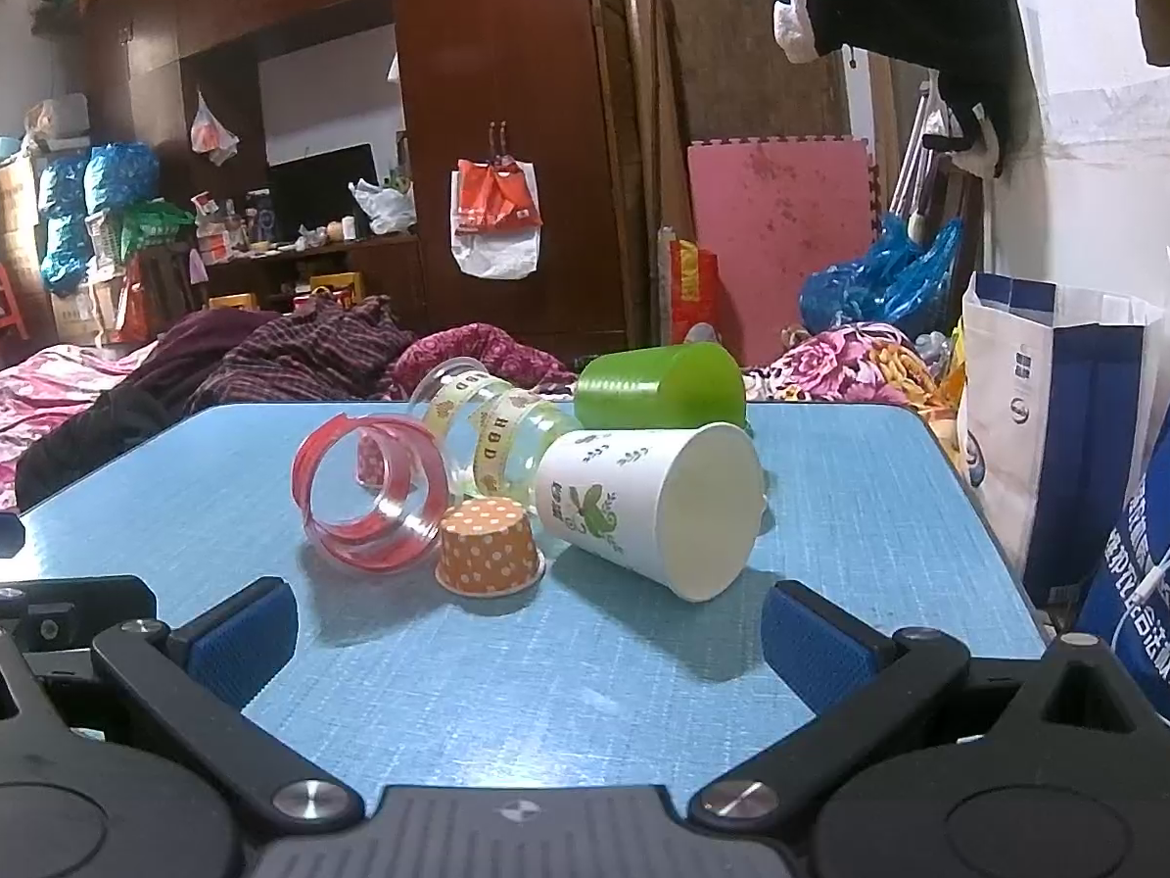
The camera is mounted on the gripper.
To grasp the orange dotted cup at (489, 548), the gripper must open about 4.3 cm.
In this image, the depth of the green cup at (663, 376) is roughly 37.8 cm.
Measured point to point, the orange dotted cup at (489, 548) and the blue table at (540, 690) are 7.4 cm apart.
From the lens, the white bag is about 62.0 cm away.
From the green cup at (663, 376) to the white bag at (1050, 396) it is 52.8 cm.
